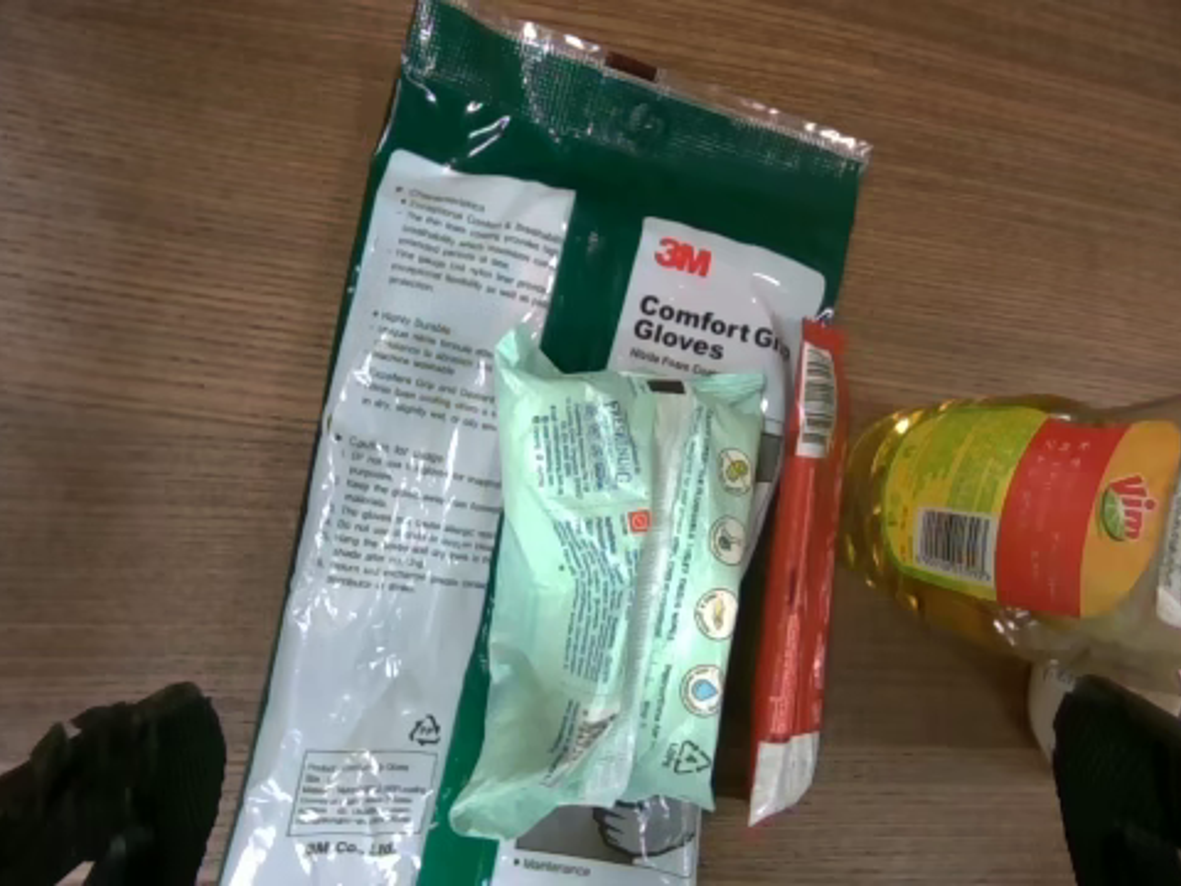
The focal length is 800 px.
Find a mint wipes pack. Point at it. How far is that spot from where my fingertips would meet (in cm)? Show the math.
Where the fingertips would meet: at (634, 727), depth ≈ 9.5 cm
Mint wipes pack: at (628, 446), depth ≈ 19.5 cm
Forward = object depth − fingertip depth = 19.5 − 9.5 = 10.0 cm
Right of the fingertips ≈ -0.2 cm
Down from the fingertips ≈ -3.3 cm
Straight-line distance = √(forward² + right² + down²) = √(10.0² + (-0.2)² + (-3.3)²) = 10.5 cm
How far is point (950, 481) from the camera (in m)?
0.203
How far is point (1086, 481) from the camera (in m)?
0.167
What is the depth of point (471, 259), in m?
0.213
